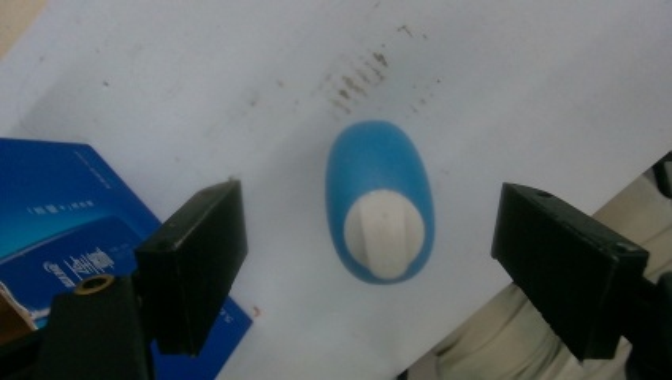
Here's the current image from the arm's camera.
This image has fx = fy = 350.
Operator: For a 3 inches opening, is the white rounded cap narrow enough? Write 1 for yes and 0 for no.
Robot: 1
